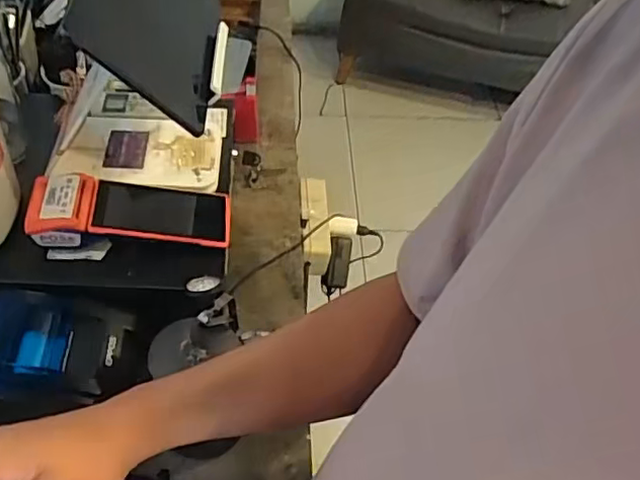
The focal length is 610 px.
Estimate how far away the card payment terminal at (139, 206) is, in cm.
67.7
